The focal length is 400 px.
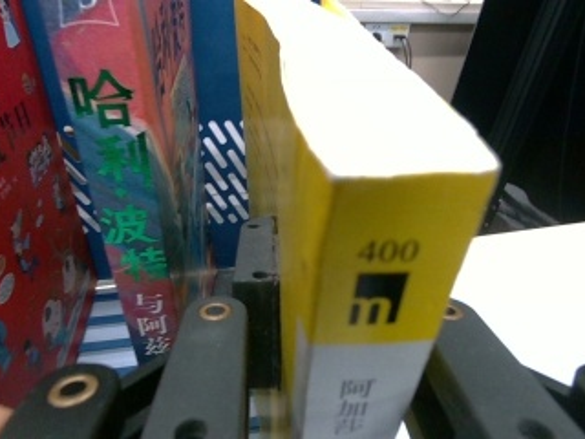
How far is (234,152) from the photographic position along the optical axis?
283mm

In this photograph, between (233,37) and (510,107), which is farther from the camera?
(510,107)

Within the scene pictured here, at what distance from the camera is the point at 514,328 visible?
32.1 centimetres

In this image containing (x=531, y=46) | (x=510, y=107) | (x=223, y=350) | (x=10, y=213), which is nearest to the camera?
(x=223, y=350)

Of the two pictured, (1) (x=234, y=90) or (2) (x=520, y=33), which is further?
(2) (x=520, y=33)

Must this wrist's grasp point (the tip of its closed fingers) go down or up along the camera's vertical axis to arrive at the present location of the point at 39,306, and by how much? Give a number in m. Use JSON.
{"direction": "down", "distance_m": 0.040}

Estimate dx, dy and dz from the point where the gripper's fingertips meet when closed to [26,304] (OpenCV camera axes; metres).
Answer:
(-0.140, 0.036, 0.081)

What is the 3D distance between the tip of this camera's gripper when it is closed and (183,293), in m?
0.05

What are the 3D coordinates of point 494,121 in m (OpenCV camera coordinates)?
(0.678, -0.329, 1.362)

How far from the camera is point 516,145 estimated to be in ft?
4.41

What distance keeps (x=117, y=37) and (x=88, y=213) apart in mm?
242

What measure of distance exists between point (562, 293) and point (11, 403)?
1.347 ft

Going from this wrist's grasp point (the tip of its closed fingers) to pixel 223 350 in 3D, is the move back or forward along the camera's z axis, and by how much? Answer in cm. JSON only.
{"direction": "back", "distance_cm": 5.2}

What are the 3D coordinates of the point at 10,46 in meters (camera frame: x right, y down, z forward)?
(-0.140, -0.086, 0.188)

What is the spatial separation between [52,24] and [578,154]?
1464 millimetres

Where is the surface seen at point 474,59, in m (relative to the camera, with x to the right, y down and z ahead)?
(0.574, -0.506, 1.276)

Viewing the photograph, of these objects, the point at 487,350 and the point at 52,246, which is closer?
the point at 487,350

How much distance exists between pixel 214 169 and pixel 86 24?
8.55 inches

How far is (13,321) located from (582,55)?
1.42 metres

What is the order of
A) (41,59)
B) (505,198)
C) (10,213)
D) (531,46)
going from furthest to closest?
(505,198) → (531,46) → (41,59) → (10,213)

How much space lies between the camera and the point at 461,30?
147.0 cm

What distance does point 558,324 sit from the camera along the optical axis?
32.8 cm

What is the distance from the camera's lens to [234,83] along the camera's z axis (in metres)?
0.25

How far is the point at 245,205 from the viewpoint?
1.024ft

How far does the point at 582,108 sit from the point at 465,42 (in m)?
0.51

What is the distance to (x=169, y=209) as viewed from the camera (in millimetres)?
118

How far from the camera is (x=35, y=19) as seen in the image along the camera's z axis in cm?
21.0
